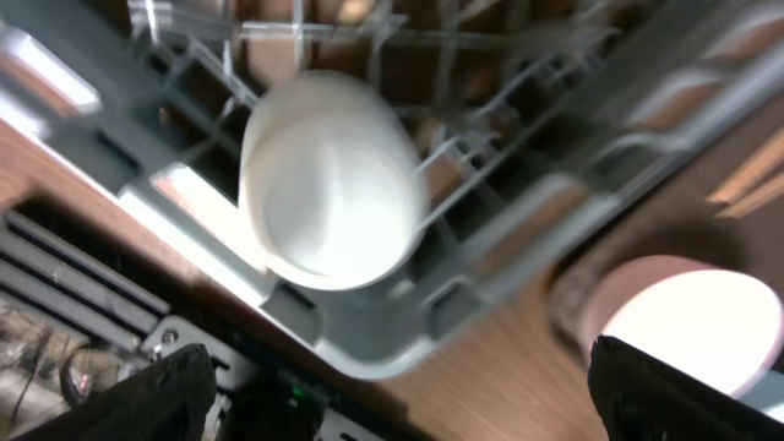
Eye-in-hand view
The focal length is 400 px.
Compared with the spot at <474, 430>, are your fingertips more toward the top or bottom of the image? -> Top.
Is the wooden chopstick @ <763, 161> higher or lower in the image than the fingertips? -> Higher.
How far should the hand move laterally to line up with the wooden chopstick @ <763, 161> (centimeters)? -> Right: 24.8 cm.
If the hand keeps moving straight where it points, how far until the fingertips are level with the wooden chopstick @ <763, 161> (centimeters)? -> 18.5 cm.
